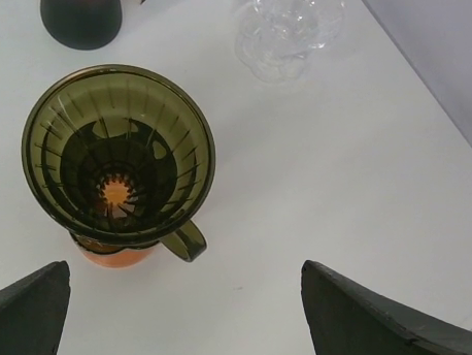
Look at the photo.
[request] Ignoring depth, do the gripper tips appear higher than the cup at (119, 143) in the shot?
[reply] no
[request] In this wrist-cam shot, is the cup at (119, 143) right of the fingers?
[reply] no
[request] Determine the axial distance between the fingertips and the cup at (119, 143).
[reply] about 132 mm
